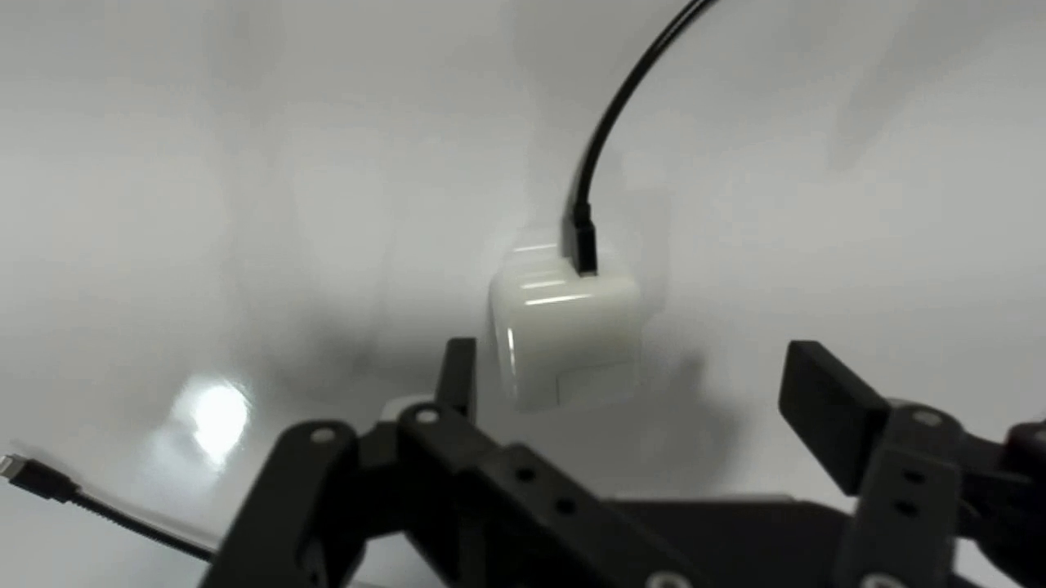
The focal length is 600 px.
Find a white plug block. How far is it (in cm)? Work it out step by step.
Pixel: (565, 313)
Edge pixels: (563, 258), (569, 404)
Apparent size = √((569 − 563)² + (404 − 258)²) = 146 px
True size ≈ 4.7 cm
Depth = focal length × true size ÷ apparent size = 600 × 4.7 ÷ 146 = 19.3 cm
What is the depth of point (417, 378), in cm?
22.0
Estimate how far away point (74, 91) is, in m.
0.166
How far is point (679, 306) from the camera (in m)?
0.219
